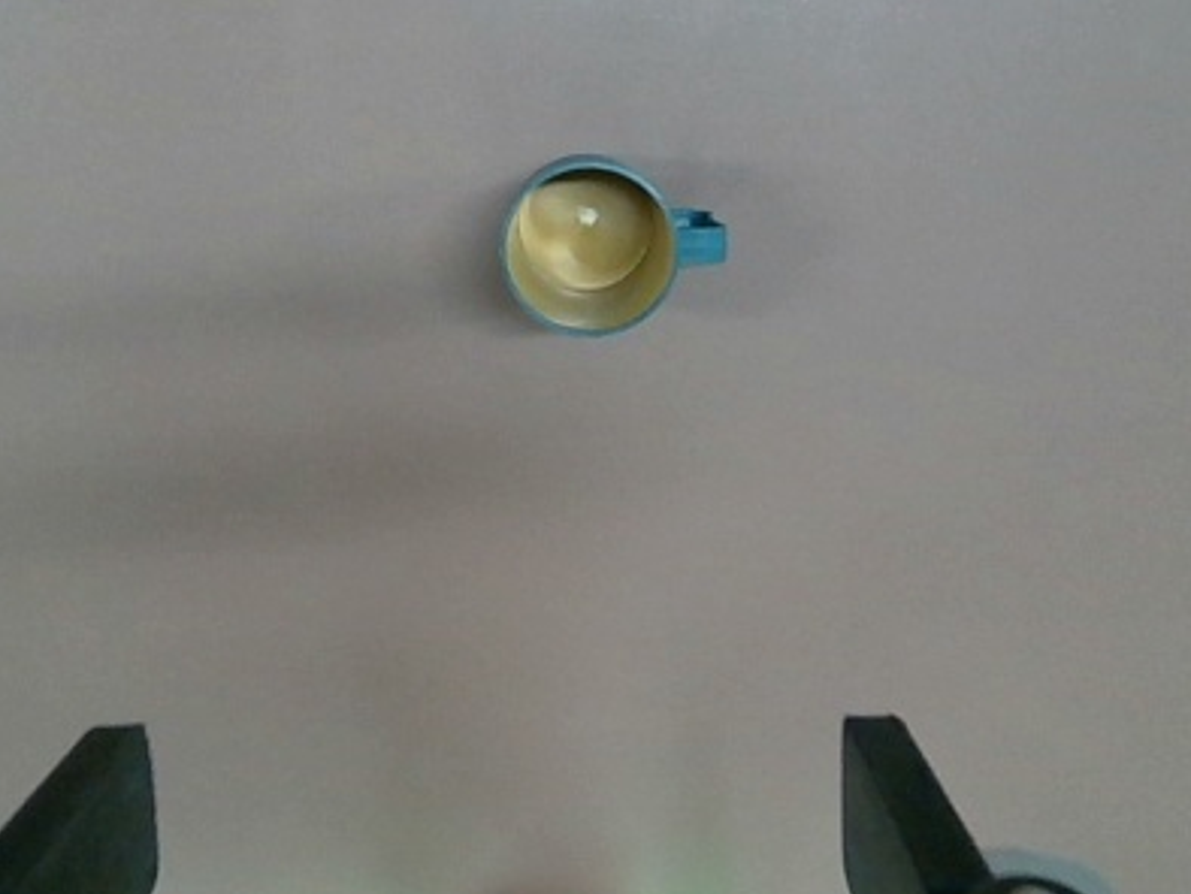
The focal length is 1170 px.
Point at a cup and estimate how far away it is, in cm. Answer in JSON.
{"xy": [600, 249], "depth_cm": 62.7}
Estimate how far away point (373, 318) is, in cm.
64.3
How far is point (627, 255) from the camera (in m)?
0.626
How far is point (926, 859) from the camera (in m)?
0.115
